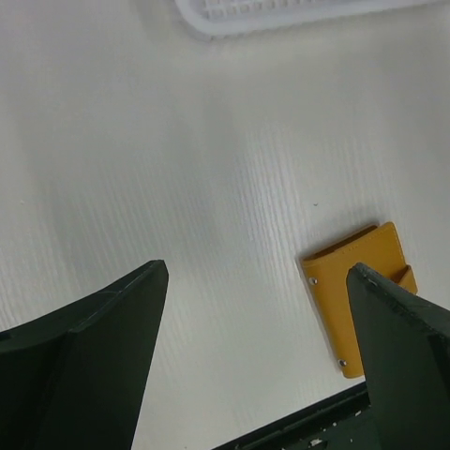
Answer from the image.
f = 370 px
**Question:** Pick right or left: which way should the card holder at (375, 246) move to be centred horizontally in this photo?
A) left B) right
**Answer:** A)

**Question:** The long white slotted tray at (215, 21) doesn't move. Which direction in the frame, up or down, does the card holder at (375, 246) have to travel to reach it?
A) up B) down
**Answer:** A)

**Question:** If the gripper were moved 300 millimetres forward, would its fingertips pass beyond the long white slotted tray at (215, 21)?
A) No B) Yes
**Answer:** B)

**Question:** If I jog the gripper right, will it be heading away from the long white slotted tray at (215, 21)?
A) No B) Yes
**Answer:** B)

